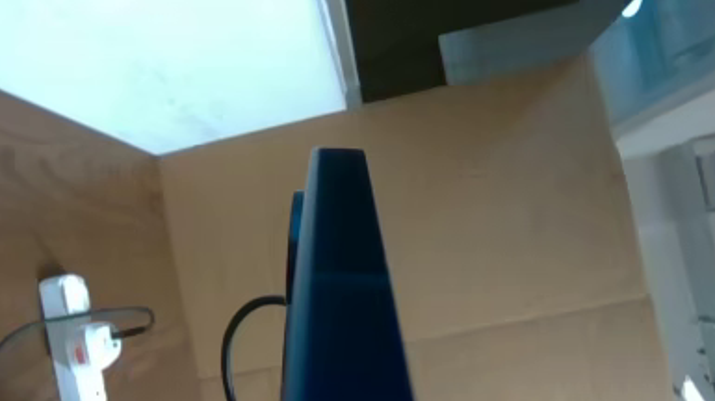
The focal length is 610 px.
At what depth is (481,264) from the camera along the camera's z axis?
1.010 meters

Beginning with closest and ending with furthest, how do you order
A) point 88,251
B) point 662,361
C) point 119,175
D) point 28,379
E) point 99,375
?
point 28,379 < point 99,375 < point 88,251 < point 119,175 < point 662,361

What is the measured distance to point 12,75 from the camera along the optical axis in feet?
1.997

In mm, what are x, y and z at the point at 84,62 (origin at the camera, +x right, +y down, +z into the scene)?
(-289, -146, 627)

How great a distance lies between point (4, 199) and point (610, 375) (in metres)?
0.911

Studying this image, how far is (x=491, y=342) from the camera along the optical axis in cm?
100.1

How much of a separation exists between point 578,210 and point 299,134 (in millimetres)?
479

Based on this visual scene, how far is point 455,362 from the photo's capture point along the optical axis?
1.003 metres

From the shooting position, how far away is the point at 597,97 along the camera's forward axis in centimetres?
101.8

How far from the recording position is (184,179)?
106.7 cm

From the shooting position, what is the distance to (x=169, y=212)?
1.064m

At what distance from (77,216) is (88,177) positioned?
74 millimetres

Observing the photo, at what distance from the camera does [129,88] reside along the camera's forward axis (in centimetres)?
72.5

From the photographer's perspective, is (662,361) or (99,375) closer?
(99,375)

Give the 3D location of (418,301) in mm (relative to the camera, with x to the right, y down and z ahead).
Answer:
(101, 171, 1014)

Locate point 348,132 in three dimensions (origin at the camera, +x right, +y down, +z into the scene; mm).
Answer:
(-18, -114, 1045)

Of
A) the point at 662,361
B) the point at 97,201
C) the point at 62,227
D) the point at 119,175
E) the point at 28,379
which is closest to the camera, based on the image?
the point at 28,379

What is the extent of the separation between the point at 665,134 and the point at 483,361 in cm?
272.7

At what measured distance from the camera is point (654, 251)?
3642 millimetres

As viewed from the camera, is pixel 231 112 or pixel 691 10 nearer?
pixel 231 112

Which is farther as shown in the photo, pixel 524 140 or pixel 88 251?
pixel 524 140

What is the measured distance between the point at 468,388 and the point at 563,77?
0.536 meters

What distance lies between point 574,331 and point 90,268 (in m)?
0.749
